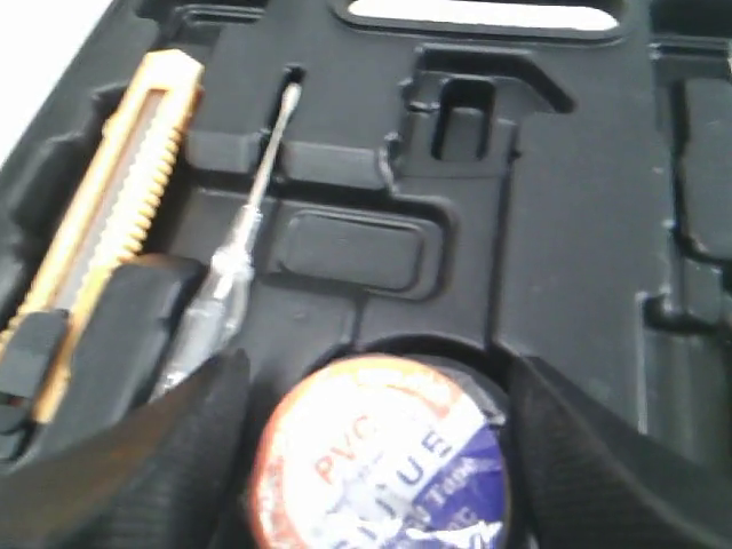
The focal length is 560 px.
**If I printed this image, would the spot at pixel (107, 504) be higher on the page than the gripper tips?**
no

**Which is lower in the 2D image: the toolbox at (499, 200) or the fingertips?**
the fingertips

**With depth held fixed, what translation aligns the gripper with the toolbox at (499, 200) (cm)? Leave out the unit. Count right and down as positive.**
3.9, -3.0

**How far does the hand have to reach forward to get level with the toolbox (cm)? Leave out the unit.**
6.0

